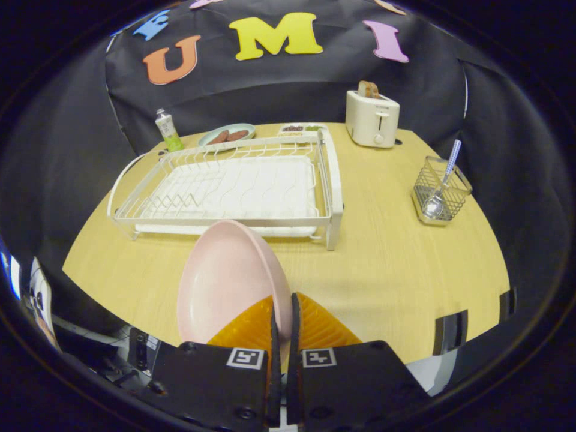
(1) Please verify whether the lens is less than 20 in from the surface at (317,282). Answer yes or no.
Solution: yes
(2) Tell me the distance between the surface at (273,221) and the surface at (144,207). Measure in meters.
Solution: approximately 0.364 m
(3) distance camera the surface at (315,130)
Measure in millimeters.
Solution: approximately 576 mm
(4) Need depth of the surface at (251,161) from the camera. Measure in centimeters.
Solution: approximately 45.7 cm
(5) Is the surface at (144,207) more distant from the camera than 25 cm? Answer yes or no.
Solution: yes
